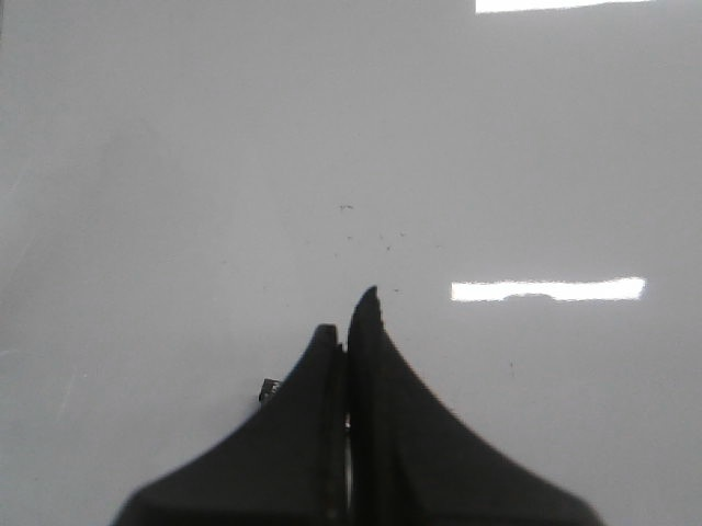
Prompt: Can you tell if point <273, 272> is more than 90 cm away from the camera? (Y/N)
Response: N

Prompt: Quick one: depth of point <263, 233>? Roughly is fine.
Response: About 39 cm.

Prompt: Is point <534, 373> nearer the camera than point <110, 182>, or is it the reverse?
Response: Point <534, 373> is closer.

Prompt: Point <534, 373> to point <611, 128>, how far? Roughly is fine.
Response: Somewhere around 18 cm.

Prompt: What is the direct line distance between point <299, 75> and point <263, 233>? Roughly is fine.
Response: About 13 cm apart.

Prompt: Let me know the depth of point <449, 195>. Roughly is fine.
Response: Close to 38 cm.

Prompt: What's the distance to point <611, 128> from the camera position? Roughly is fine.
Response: Maybe 38 cm.

